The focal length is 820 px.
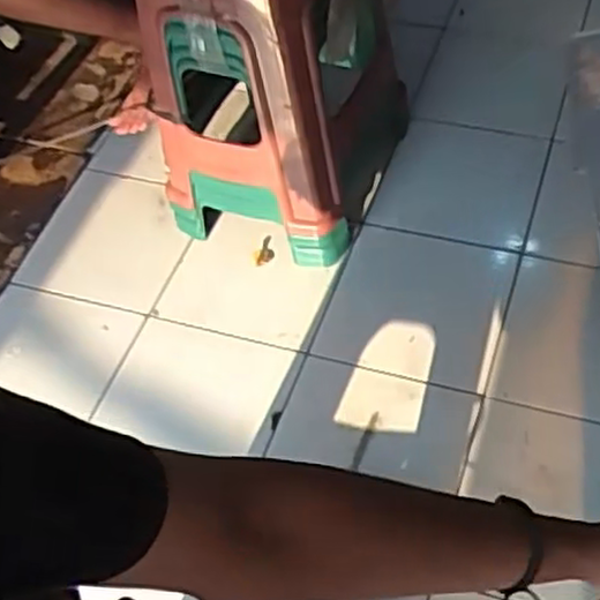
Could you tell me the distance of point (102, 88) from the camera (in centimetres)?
182.0

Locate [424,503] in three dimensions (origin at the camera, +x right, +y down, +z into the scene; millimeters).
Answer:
(73, 119, 476)

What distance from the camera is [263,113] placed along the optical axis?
1.239 m

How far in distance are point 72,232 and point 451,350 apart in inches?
29.71

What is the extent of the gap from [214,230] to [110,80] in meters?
0.535

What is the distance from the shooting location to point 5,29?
1547 millimetres

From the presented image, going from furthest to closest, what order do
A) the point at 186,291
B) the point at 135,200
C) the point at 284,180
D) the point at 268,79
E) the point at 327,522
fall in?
the point at 135,200 → the point at 186,291 → the point at 284,180 → the point at 268,79 → the point at 327,522

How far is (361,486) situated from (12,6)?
3.385ft

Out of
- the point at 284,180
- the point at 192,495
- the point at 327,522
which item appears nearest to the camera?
the point at 192,495

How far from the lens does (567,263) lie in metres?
1.387

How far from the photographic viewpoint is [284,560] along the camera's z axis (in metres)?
0.421

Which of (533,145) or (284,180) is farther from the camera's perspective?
(533,145)

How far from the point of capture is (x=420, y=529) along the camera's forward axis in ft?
1.526

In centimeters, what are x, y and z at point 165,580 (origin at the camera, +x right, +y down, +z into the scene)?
(-6.2, 13.2, 39.5)

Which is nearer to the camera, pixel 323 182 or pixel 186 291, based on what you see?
pixel 323 182

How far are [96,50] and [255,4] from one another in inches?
33.11

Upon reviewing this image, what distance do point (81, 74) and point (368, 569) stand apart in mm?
1598

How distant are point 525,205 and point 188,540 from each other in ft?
3.972

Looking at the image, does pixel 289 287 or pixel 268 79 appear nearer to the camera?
pixel 268 79

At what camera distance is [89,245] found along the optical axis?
157.2 centimetres

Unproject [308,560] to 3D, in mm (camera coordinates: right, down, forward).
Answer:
(5, 134, 427)

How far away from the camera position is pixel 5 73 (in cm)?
182.9

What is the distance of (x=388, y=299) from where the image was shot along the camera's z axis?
4.578ft
